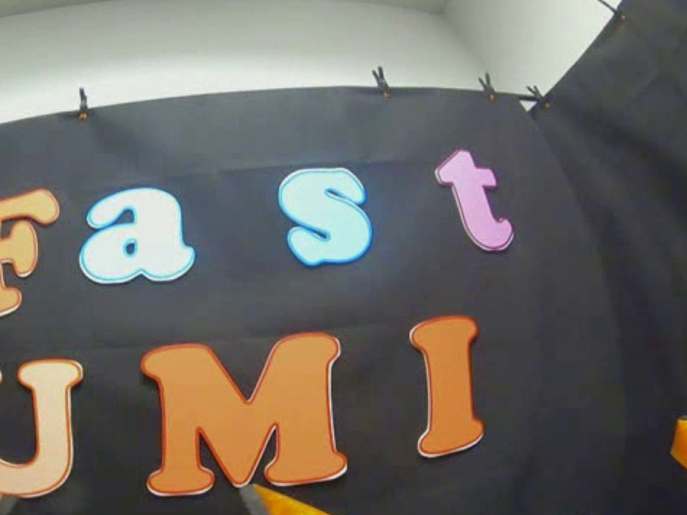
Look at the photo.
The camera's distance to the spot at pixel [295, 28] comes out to 8 feet.
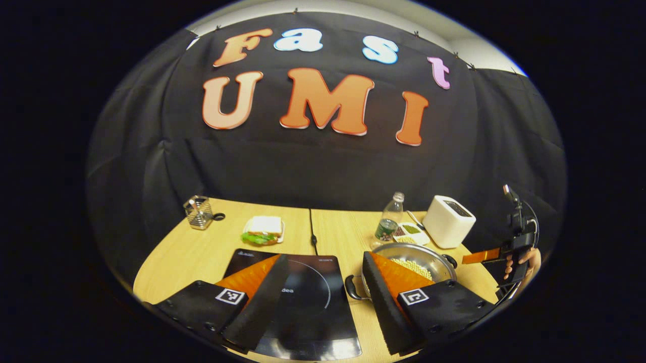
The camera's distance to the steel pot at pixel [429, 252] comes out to 1 foot.
